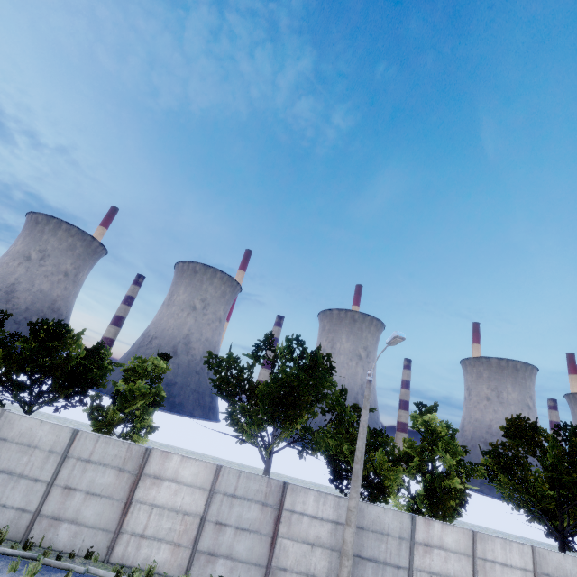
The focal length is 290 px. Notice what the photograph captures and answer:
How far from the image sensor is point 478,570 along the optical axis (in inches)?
482

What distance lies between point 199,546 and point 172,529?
121 centimetres

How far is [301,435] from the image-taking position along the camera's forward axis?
1542 centimetres

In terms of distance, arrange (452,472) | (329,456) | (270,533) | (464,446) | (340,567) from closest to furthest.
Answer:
(340,567) < (270,533) < (452,472) < (464,446) < (329,456)

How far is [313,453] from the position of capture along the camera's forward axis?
15539 mm

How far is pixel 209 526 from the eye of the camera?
11.2 meters

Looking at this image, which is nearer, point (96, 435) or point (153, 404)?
point (96, 435)

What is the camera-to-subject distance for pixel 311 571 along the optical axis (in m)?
11.2

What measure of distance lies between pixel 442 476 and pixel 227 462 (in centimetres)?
2622

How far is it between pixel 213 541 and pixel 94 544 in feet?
13.8

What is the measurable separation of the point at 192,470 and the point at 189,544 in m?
2.42

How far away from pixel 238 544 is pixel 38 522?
23.7 feet

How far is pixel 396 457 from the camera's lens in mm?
16312

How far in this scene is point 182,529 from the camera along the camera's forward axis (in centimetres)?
1099

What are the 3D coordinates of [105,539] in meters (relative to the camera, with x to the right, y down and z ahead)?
(-6.67, 9.12, 10.48)

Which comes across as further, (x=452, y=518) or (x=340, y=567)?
(x=452, y=518)

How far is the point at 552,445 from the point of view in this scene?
1698 cm

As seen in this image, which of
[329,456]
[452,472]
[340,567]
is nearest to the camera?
[340,567]

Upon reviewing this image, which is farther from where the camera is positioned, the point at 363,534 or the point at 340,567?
the point at 363,534

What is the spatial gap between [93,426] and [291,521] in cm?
1110

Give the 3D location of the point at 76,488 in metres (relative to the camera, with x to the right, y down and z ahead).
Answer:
(-7.96, 7.49, 10.82)

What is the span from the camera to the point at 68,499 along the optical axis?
35.0 ft

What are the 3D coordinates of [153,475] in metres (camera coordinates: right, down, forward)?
(-5.34, 7.42, 11.44)
